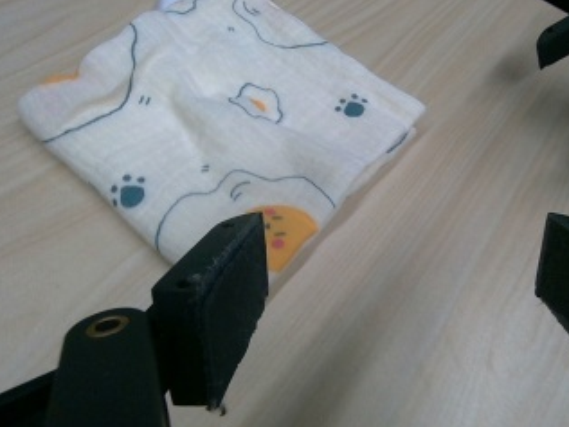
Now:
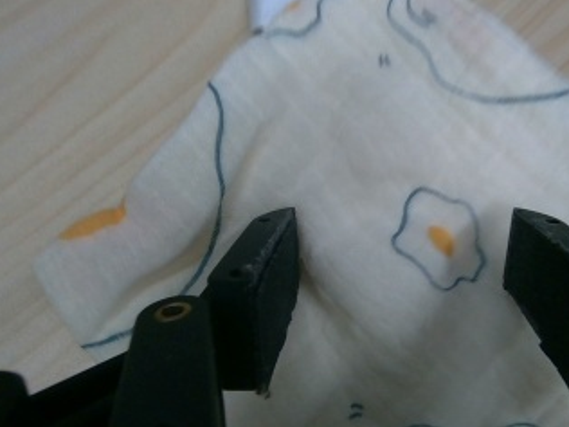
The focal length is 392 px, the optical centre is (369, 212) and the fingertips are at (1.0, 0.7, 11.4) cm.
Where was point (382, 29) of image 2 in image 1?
[230, 14]
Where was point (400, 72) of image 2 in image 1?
[240, 35]
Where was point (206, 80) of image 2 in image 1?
[128, 20]
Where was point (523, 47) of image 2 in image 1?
[304, 24]
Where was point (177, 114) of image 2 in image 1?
[110, 31]
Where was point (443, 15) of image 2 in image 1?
[263, 10]
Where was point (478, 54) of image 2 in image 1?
[281, 27]
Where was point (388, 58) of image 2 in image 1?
[233, 28]
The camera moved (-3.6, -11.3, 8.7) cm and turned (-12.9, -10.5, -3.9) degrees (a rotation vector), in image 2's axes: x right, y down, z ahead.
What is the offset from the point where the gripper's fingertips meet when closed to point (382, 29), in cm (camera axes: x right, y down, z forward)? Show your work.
Match in image 1: (230, 14)
Lens distortion: small
With the camera's turn undone = (230, 14) rotated by (12.9, 10.5, 3.9) degrees = (310, -108)
Parallax in y = -108 - 29 = -137 px
Pixels from centre = -108 - 212 = -320 px
Depth = (focal length × move down - pixels from centre × move ahead) / parallax = (392 × (-11.3) - (-320) × 8.7) / (-137) = (-4429.6 - (-2784)) / (-137) = -1645.6 / (-137) = 12.0 cm
Right of the camera = (x - centre x) × depth / focal length = (382 - 369) × 12.0 / 392 = 0.4 cm
Down from the camera = (y - centre y) × depth / focal length = (29 - 212) × 12.0 / 392 = -5.6 cm
Offset = (right, down, depth) - fingertips = (0.4, -5.6, 12.0) - (1.0, 0.7, 11.4) = (-0.6, -6.3, 0.6) cm
Would the fingertips close on that exact spot? no
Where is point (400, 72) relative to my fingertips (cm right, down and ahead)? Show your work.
Match in image 1: (240, 35)
Lens distortion: small
With the camera's turn undone = (240, 35) rotated by (12.9, 10.5, 3.9) degrees = (320, -82)
Parallax in y = -82 - 72 = -154 px
Pixels from centre = -82 - 212 = -294 px
Depth = (focal length × move down - pixels from centre × move ahead) / parallax = (392 × (-11.3) - (-294) × 8.7) / (-154) = (-4429.6 - (-2557.8)) / (-154) = -1871.8 / (-154) = 12.2 cm
Right of the camera = (x - centre x) × depth / focal length = (400 - 369) × 12.2 / 392 = 1.0 cm
Down from the camera = (y - centre y) × depth / focal length = (72 - 212) × 12.2 / 392 = -4.4 cm
Offset = (right, down, depth) - fingertips = (1.0, -4.4, 12.2) - (1.0, 0.7, 11.4) = (0.0, -5.1, 0.8) cm
Would the fingertips close on that exact spot? no
